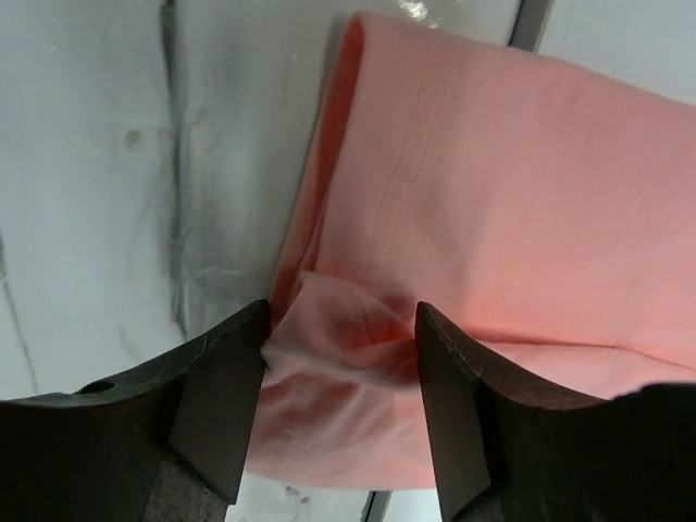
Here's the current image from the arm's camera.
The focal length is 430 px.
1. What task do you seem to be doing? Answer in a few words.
Folding or handling a piece of cloth
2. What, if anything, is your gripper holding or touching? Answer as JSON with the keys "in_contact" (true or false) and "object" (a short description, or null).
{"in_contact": true, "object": "pink fabric"}
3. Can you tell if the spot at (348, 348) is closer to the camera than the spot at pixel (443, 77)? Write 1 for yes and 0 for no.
0
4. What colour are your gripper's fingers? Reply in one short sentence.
My gripper's fingers are black.
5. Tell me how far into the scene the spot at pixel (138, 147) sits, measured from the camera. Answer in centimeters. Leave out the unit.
12.6
